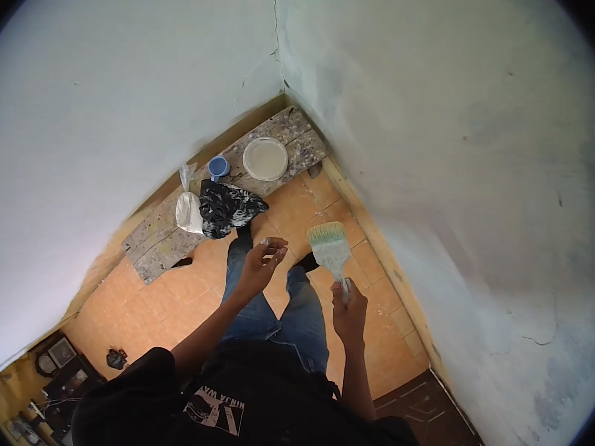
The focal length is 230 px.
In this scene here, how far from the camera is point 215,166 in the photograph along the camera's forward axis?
2.620 ft

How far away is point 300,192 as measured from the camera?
134.6 cm

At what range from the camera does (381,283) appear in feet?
4.573

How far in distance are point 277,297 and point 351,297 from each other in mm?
1133

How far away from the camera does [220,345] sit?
1.607ft

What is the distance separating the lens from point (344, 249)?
1.336 ft

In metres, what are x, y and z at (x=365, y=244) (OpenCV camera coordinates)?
(0.426, 0.132, 1.378)

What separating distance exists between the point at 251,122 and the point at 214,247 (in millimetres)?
825

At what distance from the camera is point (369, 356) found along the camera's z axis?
4.843 feet

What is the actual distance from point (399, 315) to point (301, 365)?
4.030ft

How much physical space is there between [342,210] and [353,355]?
999 mm

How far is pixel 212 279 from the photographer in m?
1.397

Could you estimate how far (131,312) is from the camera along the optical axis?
1423mm

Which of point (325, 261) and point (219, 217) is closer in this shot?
point (325, 261)

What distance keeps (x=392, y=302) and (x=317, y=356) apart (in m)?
1.045

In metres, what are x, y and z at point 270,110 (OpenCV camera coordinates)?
(-0.116, -0.505, 0.938)

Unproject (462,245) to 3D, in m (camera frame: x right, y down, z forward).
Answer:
(0.324, 0.040, 0.363)

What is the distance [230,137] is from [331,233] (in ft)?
2.452

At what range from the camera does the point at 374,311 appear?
1430 mm
